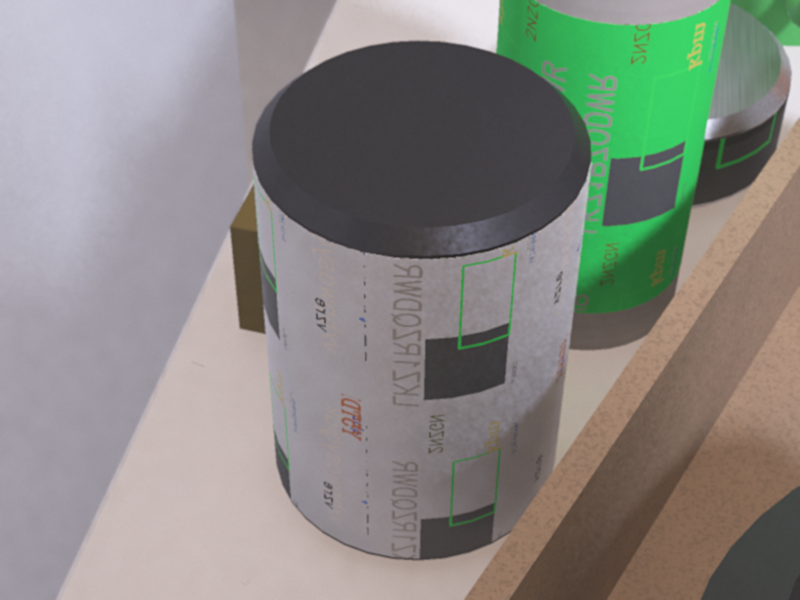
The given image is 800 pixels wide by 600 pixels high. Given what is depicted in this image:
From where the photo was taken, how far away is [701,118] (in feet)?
1.27

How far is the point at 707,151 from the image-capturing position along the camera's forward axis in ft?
1.48

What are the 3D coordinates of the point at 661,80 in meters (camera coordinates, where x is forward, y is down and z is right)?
(0.365, -0.054, 0.064)

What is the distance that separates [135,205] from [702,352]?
677mm

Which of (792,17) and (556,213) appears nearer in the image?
(556,213)

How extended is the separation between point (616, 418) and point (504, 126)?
6.7cm

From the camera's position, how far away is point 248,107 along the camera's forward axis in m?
1.57

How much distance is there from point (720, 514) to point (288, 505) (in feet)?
0.36

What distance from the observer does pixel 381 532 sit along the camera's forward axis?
364 mm

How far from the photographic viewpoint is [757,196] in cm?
36.2

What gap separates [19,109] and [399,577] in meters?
0.48

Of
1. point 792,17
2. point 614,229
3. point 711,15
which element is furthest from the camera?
point 792,17

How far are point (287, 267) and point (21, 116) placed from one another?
503mm

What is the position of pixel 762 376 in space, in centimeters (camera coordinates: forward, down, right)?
(41.7, 2.1, 10.1)

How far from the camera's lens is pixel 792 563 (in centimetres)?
27.8

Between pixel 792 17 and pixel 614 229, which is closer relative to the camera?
pixel 614 229

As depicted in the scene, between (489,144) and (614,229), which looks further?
(614,229)

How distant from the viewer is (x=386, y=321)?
313 millimetres

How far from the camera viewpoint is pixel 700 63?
369 millimetres

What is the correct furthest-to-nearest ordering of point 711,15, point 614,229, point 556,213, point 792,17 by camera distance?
1. point 792,17
2. point 614,229
3. point 711,15
4. point 556,213

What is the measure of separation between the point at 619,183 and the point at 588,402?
0.214 ft

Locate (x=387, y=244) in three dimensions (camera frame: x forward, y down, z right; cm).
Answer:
(30.0, -1.1, -0.3)

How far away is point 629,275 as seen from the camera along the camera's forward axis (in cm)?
41.0
